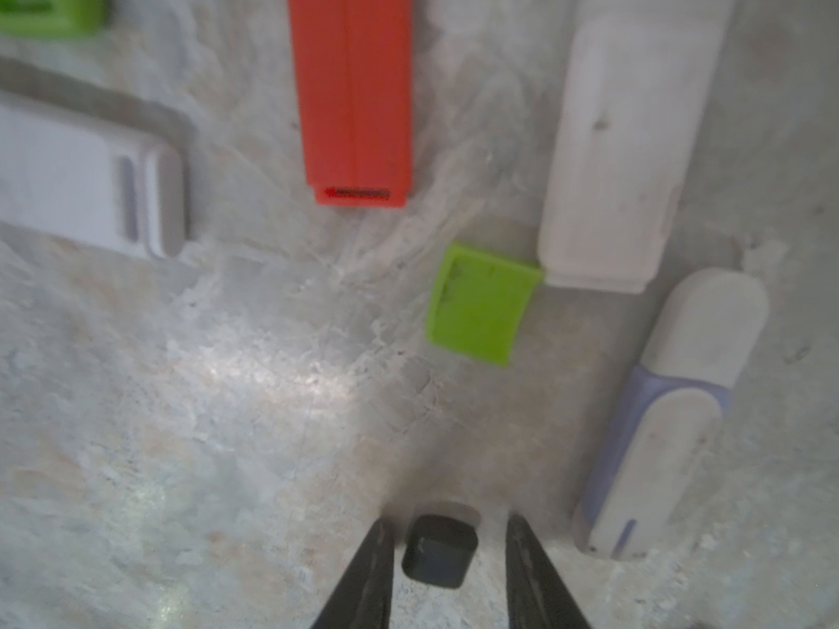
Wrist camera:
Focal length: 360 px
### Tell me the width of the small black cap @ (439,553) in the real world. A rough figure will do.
The small black cap @ (439,553): about 17 millimeters.

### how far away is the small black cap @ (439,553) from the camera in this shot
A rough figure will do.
Close to 91 millimeters.

